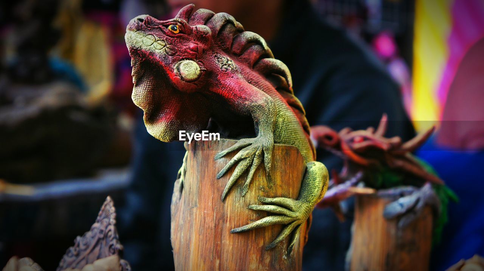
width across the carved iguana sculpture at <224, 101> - 10.2 centimeters.
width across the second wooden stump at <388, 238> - 7.8 centimeters.
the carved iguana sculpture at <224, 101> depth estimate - 44.5 centimeters.
